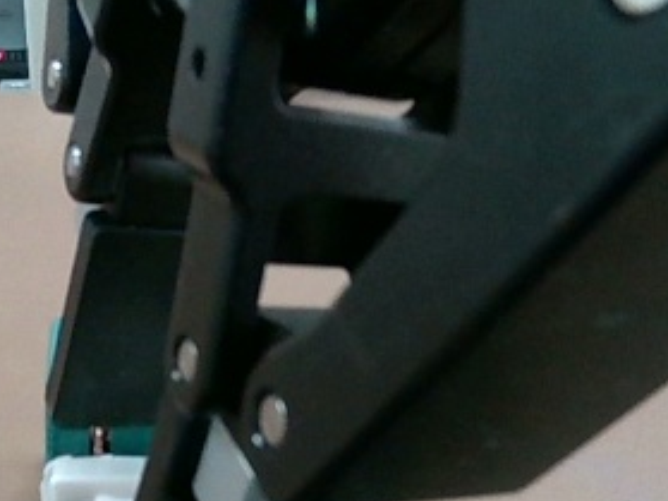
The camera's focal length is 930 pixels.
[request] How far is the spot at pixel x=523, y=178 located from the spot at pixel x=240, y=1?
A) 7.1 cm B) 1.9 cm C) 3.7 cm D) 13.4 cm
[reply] C
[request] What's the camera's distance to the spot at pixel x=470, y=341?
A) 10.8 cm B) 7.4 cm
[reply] B
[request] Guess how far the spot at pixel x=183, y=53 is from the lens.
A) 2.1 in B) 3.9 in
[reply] B
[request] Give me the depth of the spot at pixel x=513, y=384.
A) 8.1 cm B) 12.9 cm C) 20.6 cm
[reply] A
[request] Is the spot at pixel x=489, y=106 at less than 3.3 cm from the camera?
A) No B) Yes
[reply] A
